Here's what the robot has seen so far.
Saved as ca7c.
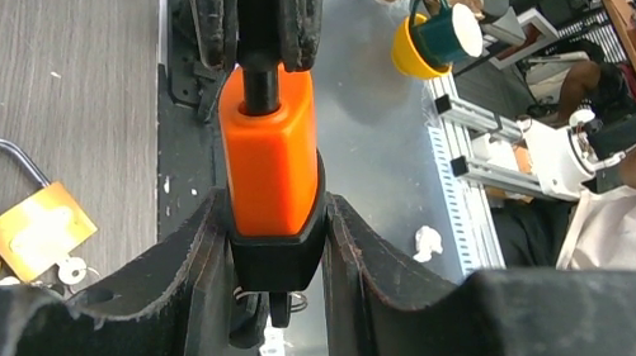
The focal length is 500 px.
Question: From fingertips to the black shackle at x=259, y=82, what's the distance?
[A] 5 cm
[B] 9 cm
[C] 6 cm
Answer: C

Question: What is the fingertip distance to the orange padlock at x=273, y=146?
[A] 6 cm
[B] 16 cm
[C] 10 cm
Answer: A

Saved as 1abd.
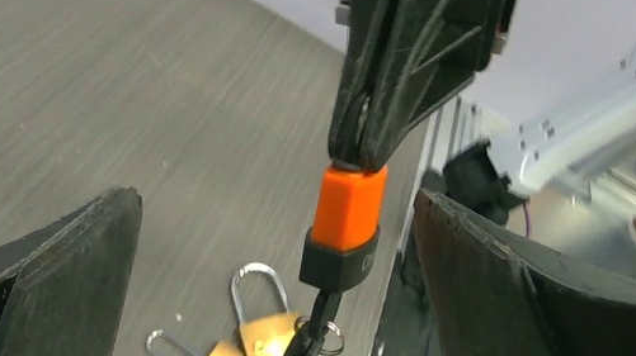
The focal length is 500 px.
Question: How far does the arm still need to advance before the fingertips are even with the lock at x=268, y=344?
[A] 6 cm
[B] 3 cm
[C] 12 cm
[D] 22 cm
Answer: A

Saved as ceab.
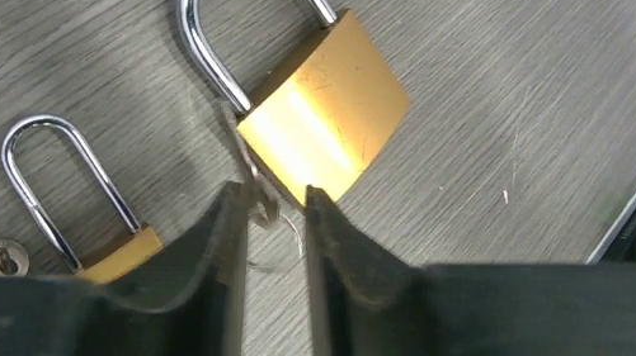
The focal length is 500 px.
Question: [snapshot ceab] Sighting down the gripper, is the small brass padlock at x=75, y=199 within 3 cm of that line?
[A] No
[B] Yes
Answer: A

